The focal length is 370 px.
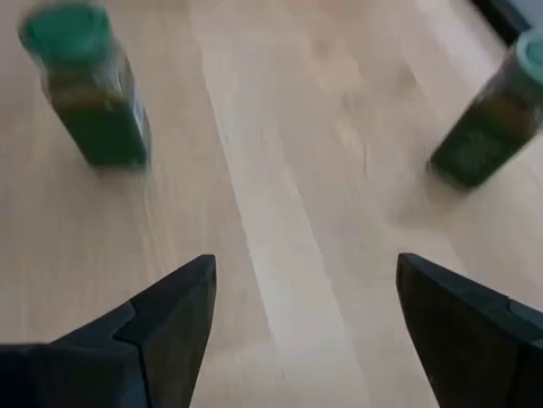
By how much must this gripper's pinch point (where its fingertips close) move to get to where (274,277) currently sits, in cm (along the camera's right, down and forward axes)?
(-0.8, 2.8, 13.1)

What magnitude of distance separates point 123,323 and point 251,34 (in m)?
0.338

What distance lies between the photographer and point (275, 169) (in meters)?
0.280

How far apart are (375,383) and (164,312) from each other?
186mm

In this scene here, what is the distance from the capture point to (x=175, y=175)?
27.1 centimetres

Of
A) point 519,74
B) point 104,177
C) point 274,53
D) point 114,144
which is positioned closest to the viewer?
point 519,74

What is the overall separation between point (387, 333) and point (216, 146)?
0.179m

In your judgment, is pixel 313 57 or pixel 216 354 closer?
pixel 216 354

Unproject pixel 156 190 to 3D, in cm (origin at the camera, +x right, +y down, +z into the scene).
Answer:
(-8.3, -0.9, 26.4)

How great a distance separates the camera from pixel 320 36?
35.5cm

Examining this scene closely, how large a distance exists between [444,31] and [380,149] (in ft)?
0.579

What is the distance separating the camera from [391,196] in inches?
10.84

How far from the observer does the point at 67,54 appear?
0.178m

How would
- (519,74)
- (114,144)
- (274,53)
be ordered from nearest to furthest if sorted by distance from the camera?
1. (519,74)
2. (114,144)
3. (274,53)

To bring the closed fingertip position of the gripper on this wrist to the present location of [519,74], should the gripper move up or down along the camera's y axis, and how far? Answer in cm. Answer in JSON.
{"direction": "up", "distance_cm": 8.9}

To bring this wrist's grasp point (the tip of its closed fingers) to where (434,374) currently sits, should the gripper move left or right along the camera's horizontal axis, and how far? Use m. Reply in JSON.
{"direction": "right", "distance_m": 0.028}

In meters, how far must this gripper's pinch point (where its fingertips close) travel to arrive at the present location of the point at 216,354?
0.134

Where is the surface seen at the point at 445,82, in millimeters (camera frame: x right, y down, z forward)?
(160, -112, 337)

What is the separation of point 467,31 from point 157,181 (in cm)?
34.4

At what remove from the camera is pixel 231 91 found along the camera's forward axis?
314 millimetres

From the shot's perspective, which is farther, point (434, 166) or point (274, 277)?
point (434, 166)

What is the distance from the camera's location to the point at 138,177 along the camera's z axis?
10.55 inches

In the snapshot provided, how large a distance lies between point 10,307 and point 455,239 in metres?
0.295

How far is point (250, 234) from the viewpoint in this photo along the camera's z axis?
253 millimetres

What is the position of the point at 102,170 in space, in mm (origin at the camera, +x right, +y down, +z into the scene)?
(-122, -24, 264)

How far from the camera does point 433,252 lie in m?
0.256

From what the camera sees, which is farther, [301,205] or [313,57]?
[313,57]
